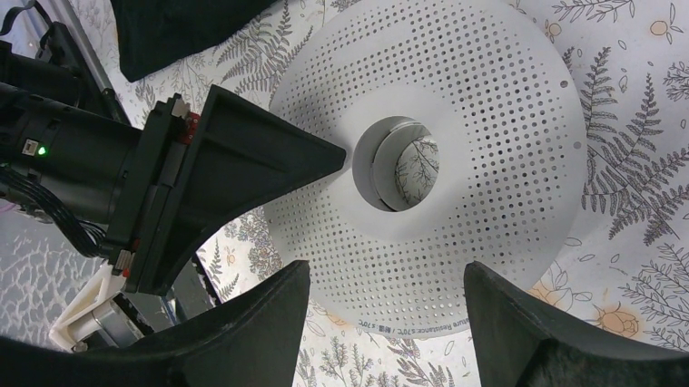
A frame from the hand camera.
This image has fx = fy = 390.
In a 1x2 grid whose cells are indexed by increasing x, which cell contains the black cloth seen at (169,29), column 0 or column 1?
column 0
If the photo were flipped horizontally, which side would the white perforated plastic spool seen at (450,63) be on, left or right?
left
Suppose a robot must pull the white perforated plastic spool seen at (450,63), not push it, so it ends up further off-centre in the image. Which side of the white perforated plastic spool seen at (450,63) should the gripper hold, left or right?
right
